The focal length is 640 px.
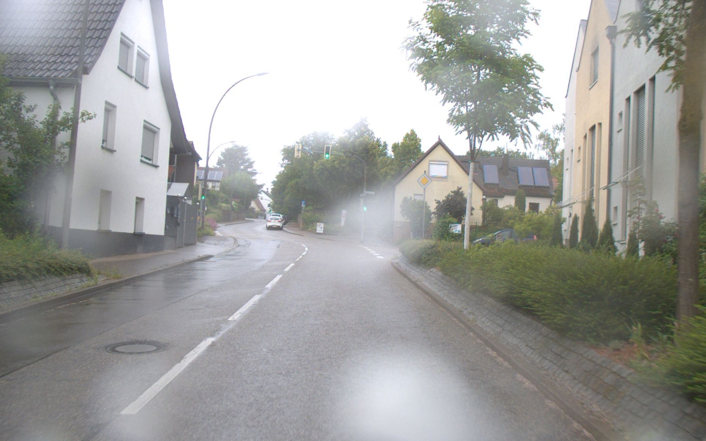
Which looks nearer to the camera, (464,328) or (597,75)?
(464,328)

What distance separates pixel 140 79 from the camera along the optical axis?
20.3 metres

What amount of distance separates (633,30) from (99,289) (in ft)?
33.8

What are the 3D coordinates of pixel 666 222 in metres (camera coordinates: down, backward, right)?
(0.04, -13.93, 6.85)

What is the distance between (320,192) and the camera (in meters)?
74.6

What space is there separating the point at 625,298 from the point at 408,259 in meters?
13.5

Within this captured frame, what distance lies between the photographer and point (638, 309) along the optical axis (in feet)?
20.7

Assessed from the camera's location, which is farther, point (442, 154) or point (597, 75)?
point (442, 154)

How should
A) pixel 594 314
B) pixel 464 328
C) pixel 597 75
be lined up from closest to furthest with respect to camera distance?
pixel 594 314, pixel 464 328, pixel 597 75

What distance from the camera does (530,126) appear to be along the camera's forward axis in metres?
15.1

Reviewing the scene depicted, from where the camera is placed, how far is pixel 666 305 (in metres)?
6.25

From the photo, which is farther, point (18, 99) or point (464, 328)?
point (18, 99)

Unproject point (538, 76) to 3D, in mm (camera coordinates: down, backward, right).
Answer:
(-3393, -15748, 4583)

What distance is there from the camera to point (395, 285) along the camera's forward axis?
46.8 ft

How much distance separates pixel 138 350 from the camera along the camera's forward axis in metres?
7.23

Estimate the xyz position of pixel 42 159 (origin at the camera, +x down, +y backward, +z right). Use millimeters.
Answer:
(-1325, -14693, -7111)

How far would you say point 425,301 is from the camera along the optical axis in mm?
11748

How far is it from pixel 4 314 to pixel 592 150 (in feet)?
66.4

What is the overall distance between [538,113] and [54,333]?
11.4m

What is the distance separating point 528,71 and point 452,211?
3069 centimetres

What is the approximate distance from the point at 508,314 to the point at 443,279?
4705mm

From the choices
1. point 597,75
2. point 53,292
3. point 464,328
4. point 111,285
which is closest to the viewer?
point 464,328

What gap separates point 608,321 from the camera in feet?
20.5
